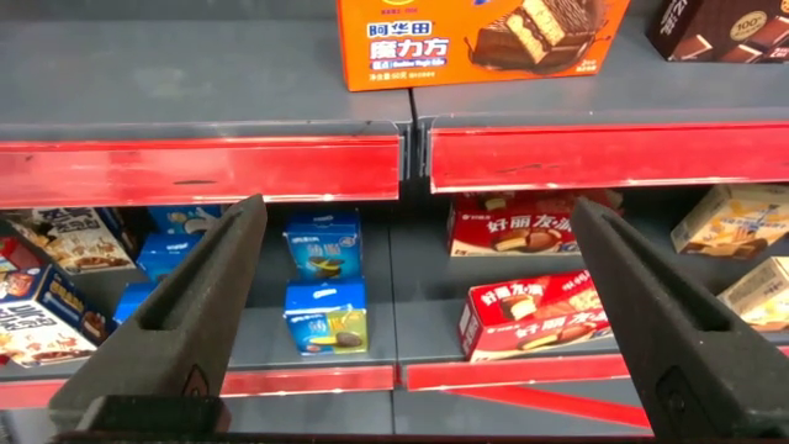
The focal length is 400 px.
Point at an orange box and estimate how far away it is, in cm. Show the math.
Location: (417, 42)
Edge pixels: (342, 45), (609, 45)
Apparent size = 609 - 342 = 267 px
Actual size: about 17.3 cm
Distance from the camera = focal length * actual size / apparent size = 400 * 17.3 / 267 = 25.9 cm
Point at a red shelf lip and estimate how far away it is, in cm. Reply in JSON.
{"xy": [584, 156], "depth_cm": 25.7}
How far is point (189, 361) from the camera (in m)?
0.075
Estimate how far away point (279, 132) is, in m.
0.245
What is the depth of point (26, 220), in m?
0.548
